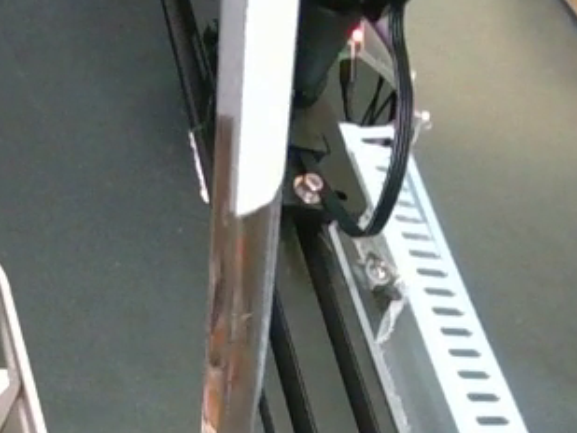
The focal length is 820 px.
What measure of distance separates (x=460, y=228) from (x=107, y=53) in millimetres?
204

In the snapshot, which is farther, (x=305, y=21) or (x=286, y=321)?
(x=305, y=21)

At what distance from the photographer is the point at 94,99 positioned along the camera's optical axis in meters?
0.371

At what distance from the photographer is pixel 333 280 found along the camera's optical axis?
0.366 metres

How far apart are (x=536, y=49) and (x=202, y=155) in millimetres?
362

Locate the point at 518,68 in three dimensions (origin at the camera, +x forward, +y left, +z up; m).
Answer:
(0.604, -0.162, 0.106)

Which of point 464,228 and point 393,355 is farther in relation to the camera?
point 464,228

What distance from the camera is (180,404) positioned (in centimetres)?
28.8

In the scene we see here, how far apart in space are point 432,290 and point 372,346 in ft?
0.193

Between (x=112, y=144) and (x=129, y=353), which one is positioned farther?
(x=112, y=144)

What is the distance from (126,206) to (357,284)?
110 mm

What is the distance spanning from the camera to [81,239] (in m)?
0.314

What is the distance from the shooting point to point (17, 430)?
0.207 m

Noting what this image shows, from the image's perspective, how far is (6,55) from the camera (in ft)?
1.182

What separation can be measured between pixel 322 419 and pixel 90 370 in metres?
0.093

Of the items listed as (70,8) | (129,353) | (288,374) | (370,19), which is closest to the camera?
(129,353)

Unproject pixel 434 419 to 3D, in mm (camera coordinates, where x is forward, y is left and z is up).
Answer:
(342, -59, -84)

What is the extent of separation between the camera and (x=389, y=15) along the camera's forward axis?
0.373 metres

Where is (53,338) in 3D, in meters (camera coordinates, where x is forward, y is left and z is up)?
(0.280, 0.083, -0.043)

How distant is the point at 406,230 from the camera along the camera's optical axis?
1.359 ft

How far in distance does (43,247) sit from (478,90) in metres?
0.343

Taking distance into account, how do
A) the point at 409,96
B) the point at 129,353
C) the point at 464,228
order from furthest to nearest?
1. the point at 464,228
2. the point at 409,96
3. the point at 129,353

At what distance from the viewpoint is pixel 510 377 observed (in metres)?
0.381
